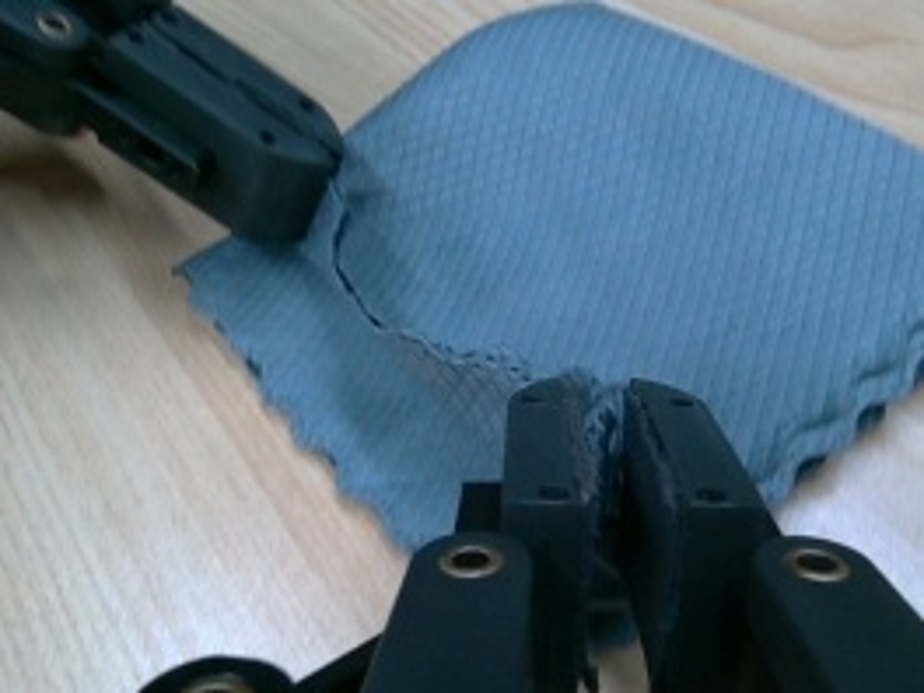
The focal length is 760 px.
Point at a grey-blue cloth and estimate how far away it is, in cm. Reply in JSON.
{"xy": [614, 215], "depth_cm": 14.2}
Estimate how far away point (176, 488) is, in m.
0.14
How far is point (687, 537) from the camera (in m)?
0.07
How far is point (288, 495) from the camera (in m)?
0.13
